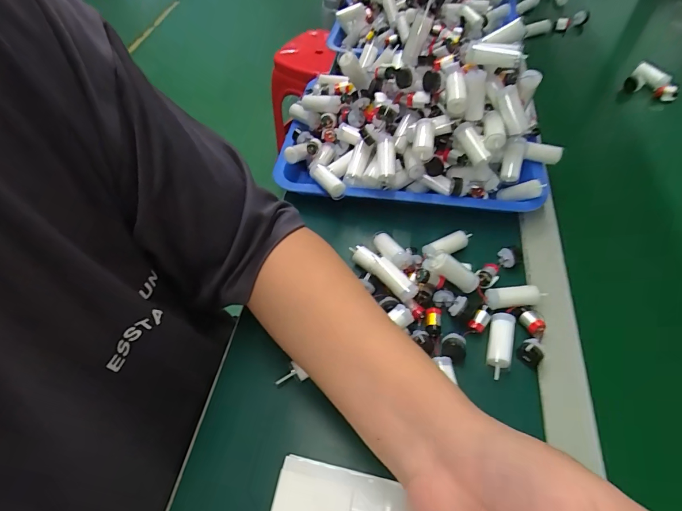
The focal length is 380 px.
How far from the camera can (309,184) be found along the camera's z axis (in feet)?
1.507

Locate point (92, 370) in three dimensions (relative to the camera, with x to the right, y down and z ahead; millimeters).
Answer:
(-150, 70, 228)

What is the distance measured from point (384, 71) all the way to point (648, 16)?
1.156m

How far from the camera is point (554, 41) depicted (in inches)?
31.11

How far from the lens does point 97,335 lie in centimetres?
22.6

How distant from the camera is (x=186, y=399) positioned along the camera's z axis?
0.309m

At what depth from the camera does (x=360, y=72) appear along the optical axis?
0.473 meters

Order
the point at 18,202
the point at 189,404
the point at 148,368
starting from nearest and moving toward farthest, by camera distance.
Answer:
the point at 18,202, the point at 148,368, the point at 189,404

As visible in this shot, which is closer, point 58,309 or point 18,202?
point 18,202

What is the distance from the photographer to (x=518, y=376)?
355mm

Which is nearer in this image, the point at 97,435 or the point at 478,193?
the point at 97,435

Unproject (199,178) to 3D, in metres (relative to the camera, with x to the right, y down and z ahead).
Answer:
(-0.100, -0.055, 0.267)

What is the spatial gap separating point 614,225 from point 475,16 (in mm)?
545

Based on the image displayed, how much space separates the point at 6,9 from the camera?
168 mm

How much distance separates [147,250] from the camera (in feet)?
0.842

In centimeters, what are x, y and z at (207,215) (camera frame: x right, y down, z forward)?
(-9.8, -3.0, 27.7)

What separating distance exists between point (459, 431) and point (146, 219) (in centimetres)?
22.3

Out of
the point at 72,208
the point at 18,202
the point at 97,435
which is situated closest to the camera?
the point at 18,202

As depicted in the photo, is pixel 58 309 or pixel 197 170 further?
pixel 197 170

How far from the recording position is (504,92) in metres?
0.394

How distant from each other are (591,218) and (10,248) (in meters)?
0.989

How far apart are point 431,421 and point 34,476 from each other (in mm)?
220

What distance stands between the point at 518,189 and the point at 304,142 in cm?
26.7
